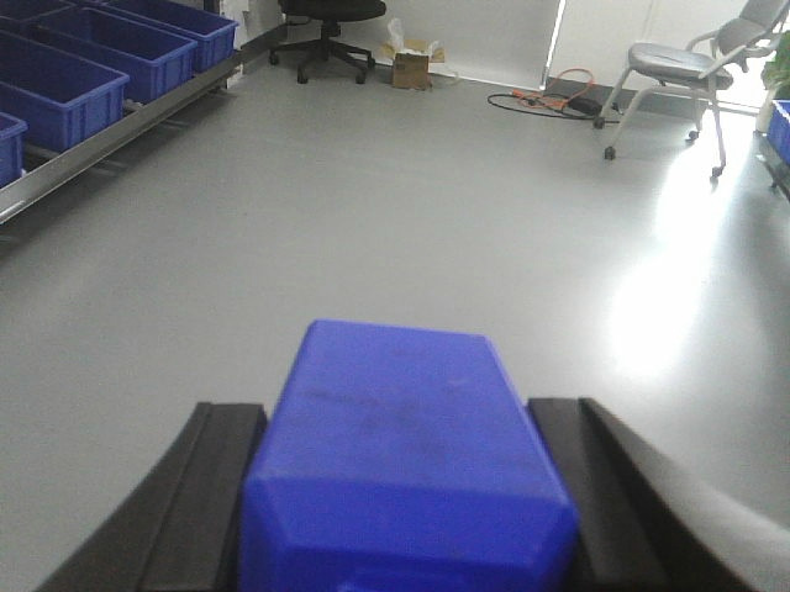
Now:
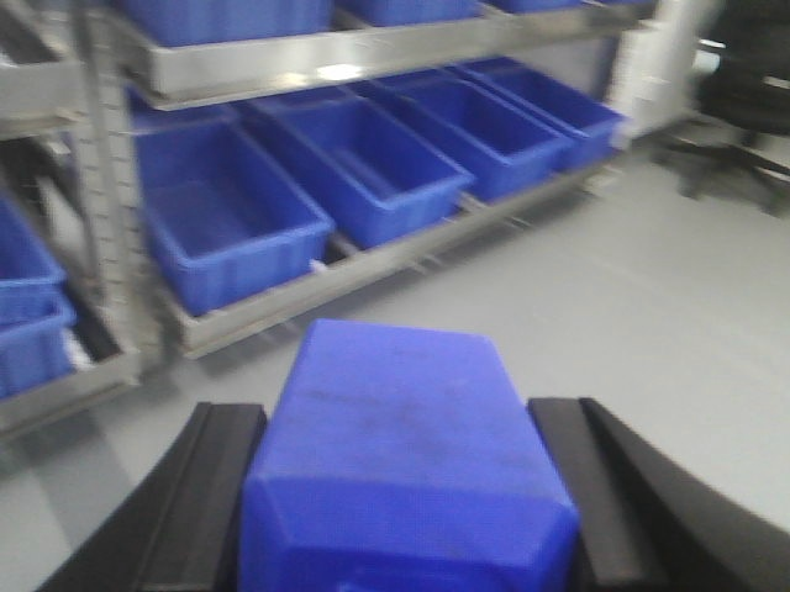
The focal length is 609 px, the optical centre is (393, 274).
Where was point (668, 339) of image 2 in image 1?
[573, 273]
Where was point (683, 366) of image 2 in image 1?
[586, 294]
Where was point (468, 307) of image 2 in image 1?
[399, 260]
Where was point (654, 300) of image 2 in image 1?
[559, 242]
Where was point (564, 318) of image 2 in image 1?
[484, 263]
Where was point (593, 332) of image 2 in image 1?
[510, 272]
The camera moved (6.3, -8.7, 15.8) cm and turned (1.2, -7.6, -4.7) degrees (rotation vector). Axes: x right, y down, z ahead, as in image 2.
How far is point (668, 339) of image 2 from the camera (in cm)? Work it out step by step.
In image 1: (573, 273)
Lens distortion: small
With the camera's turn undone = (573, 273) rotated by (-1.2, 7.6, 4.7) degrees = (664, 305)
Parallax in y = 305 - 339 = -34 px
Pixels from centre = 305 - 274 = 31 px
Depth = (focal length * move down - pixels from centre * move ahead) / parallax = (609 * (-8.7) - 31 * 15.8) / (-34) = (-5298.3 - 489.8) / (-34) = -5788.1 / (-34) = 170.2 cm
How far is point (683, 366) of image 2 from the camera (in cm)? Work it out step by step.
In image 1: (586, 294)
Lens distortion: small
With the camera's turn undone = (586, 294) rotated by (-1.2, 7.6, 4.7) degrees = (677, 328)
Parallax in y = 328 - 366 = -38 px
Pixels from centre = 328 - 274 = 54 px
Depth = (focal length * move down - pixels from centre * move ahead) / parallax = (609 * (-8.7) - 54 * 15.8) / (-38) = (-5298.3 - 853.2) / (-38) = -6151.5 / (-38) = 161.9 cm
